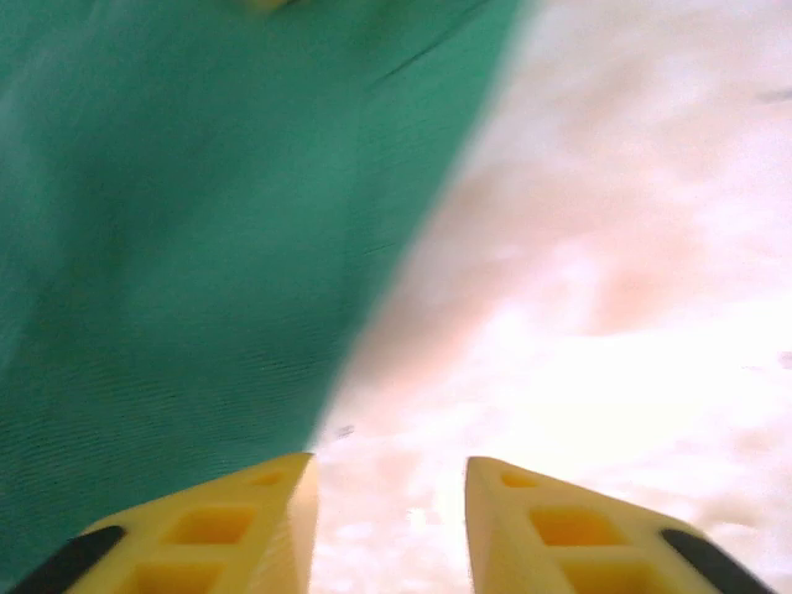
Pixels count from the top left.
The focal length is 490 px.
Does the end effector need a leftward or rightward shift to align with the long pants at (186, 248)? left
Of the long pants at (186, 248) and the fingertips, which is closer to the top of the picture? the long pants at (186, 248)
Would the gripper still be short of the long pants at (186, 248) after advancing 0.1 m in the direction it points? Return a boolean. false
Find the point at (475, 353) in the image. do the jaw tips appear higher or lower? lower
